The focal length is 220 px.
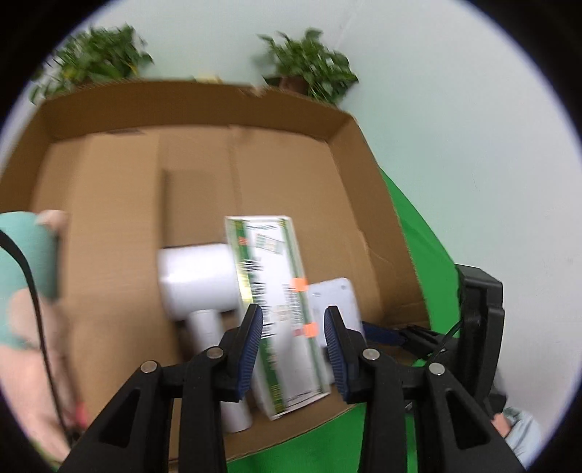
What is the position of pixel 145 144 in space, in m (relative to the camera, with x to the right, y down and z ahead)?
(-0.135, -0.097, 0.152)

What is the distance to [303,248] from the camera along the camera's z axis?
27.2cm

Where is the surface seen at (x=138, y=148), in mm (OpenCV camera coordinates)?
(-140, -92, 147)

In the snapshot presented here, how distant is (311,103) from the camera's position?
280 mm

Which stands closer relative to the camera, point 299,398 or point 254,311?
point 254,311

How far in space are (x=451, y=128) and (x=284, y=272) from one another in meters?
0.67

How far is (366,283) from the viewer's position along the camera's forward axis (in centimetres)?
30.0

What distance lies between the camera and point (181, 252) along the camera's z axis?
15.2 cm

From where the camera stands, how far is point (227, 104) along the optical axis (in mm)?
240

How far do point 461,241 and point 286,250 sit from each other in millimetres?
576

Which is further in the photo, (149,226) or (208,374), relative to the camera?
(149,226)

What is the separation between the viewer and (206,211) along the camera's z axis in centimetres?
22.6

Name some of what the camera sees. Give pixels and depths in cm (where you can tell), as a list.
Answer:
- box (109, 218): 12.2 cm
- fan (198, 284): 14.9 cm
- teal sleeve (26, 251)
- carton (276, 291): 18.7 cm

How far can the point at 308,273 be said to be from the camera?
0.26 metres

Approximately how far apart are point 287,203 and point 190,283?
0.17m

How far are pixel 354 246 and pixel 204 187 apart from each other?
216 mm

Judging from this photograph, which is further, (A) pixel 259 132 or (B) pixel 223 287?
(A) pixel 259 132

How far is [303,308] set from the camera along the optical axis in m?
0.19
